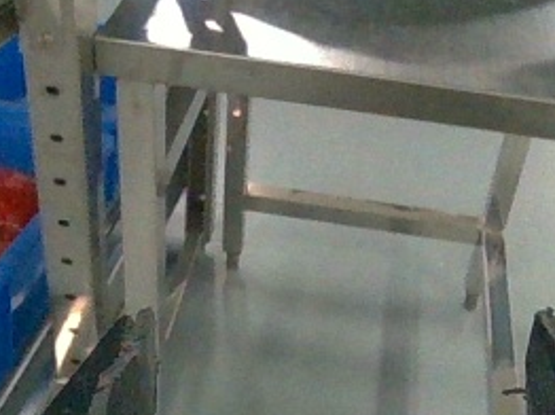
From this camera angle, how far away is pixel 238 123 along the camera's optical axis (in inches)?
57.66

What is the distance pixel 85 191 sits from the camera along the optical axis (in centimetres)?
79.6

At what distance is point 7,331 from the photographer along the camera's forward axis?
95.3 centimetres

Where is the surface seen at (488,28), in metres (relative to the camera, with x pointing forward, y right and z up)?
(0.815, 0.201, 0.172)

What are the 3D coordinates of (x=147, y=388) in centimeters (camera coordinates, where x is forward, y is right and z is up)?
(8.6, -1.3, -1.8)

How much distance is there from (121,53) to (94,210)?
0.17 m

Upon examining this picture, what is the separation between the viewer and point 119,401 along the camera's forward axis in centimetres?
7.9

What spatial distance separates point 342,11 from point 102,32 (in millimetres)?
233

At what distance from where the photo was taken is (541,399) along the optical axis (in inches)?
3.57

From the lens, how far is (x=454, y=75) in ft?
2.40

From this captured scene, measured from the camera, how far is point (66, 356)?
94.0 centimetres

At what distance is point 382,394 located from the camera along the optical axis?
147.3cm

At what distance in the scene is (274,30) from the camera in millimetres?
775

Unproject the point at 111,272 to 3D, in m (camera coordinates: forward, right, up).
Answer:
(0.966, -0.187, -0.072)
